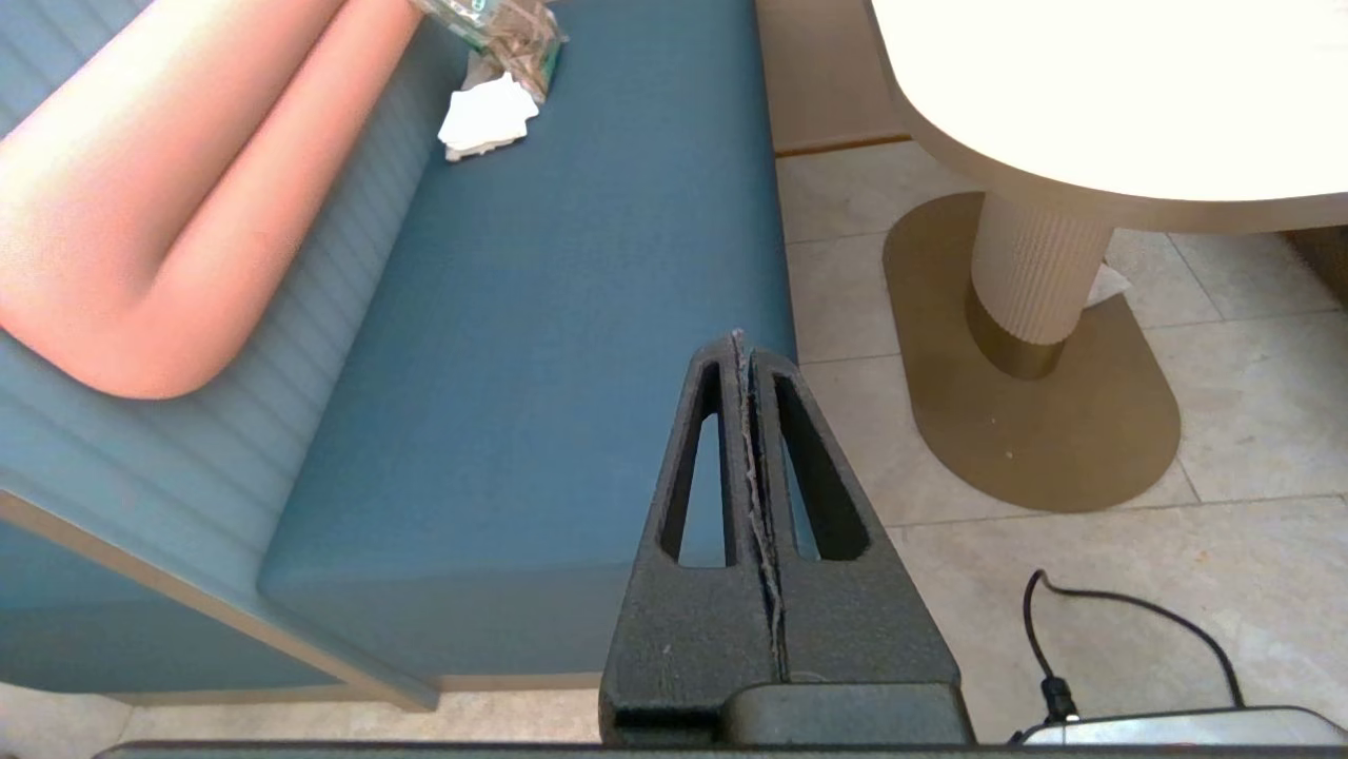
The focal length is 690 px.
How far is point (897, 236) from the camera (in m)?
1.364
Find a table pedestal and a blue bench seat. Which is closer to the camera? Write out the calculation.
Table pedestal: pixel (1037, 286), depth ≈ 99.5 cm
Blue bench seat: pixel (547, 349), depth ≈ 77.9 cm
Comparison: 77.9 < 99.5
Closer to the camera: blue bench seat
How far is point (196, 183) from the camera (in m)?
0.648
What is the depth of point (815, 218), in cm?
144.3
